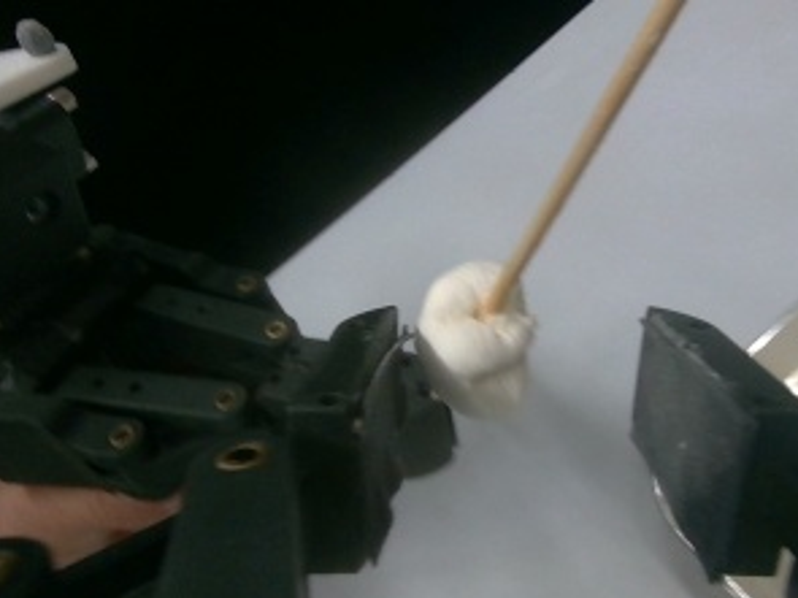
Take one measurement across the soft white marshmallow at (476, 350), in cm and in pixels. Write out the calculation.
Actual size ≈ 2.8 cm
Edge pixels: (476, 263), (476, 415)
Size in the image = 415 - 263 = 152 px
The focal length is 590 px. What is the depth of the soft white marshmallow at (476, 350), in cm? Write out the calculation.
Depth = focal length * actual size / size in the image = 590 * 2.8 / 152 = 10.9 cm
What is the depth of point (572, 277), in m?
0.286
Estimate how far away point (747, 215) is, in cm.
25.4
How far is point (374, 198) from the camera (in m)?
0.448
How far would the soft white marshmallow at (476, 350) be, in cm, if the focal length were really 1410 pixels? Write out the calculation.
Depth = focal length * actual size / size in the image = 1410 * 2.8 / 152 = 26.0 cm
